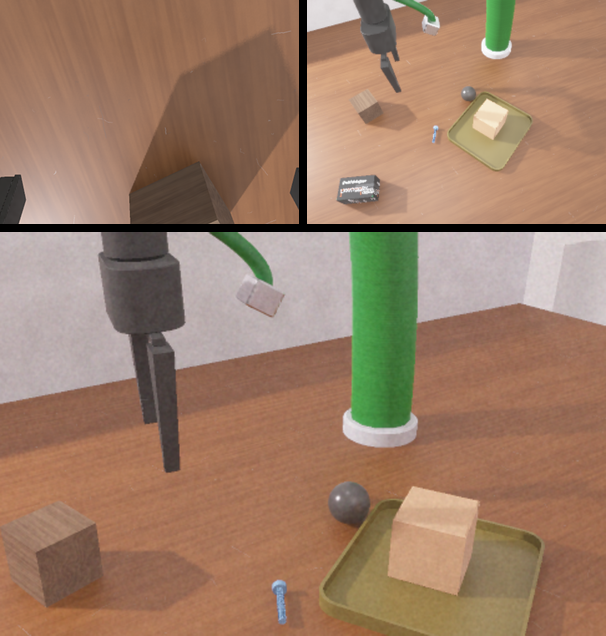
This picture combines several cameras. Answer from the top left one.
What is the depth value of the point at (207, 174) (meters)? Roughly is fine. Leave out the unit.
0.25

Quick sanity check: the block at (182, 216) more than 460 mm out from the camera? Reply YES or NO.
NO

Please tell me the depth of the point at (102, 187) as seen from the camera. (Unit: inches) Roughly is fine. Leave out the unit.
10

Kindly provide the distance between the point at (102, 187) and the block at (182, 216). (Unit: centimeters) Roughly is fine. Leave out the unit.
6

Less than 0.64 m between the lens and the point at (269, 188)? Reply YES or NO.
YES

